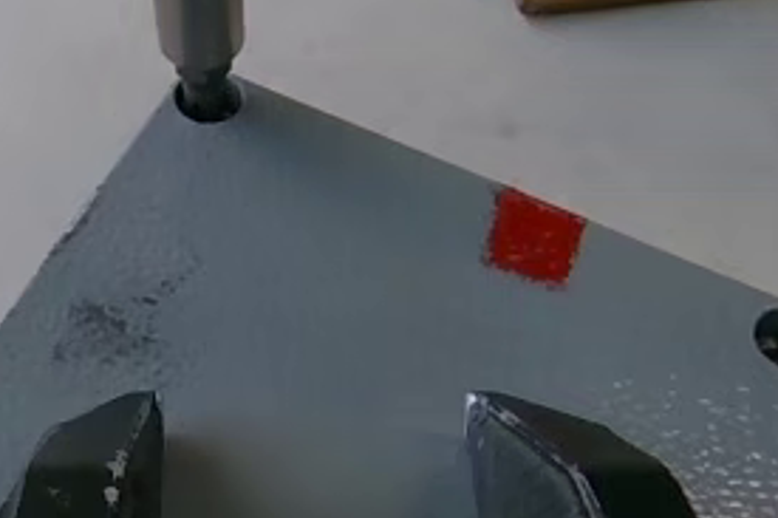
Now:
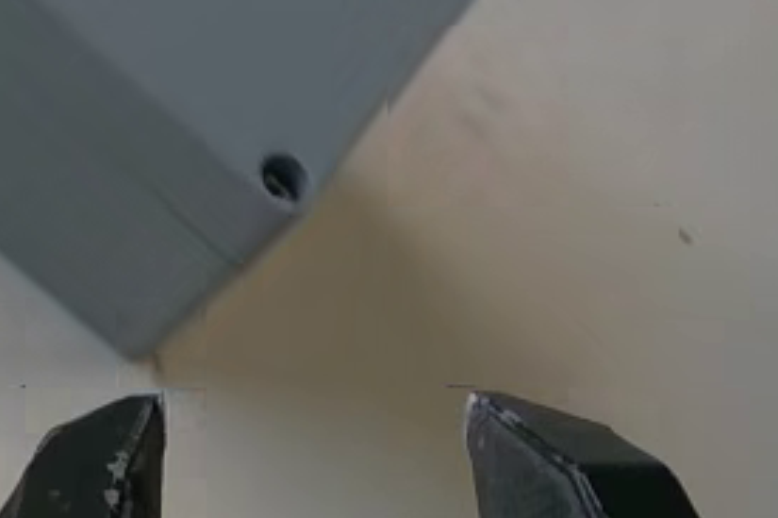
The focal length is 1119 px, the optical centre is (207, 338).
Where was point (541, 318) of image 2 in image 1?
out of view
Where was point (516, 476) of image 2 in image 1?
on the gripper
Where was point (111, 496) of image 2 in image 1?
on the gripper
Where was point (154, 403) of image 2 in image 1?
on the gripper
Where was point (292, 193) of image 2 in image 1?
out of view
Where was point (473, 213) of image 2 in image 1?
out of view
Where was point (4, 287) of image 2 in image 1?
out of view
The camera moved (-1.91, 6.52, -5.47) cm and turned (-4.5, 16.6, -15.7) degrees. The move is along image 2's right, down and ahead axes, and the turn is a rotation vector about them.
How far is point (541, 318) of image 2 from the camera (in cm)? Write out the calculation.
Same point in image 1: out of view, so can't triangulate
Depth ≈ 22.9 cm
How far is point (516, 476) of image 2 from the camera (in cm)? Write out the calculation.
Same point in image 1: it moves with the camera, so can't triangulate
Depth ≈ 8.7 cm
